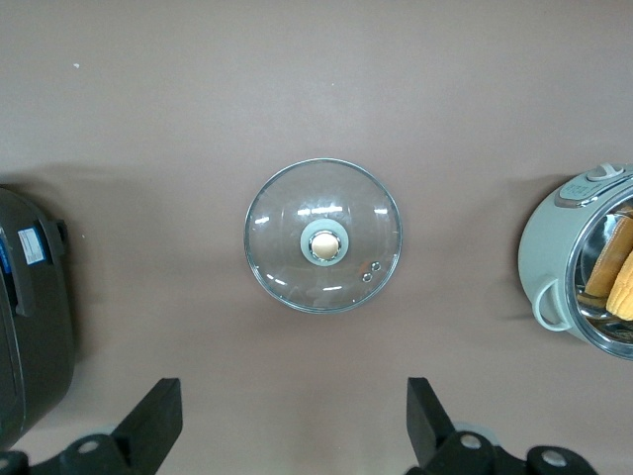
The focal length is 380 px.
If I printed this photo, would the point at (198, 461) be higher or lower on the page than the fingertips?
The point at (198, 461) is lower in the photo.
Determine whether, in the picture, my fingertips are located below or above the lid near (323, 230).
In the picture, the fingertips are below the lid near (323, 230).
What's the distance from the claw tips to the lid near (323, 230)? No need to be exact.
Distance from the claw tips to the lid near (323, 230) is estimated at 15 inches.
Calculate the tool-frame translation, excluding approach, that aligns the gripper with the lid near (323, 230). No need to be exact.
The sideways and vertical offset from the gripper's axis to the lid near (323, 230) is 1 inch right and 2 inches up.
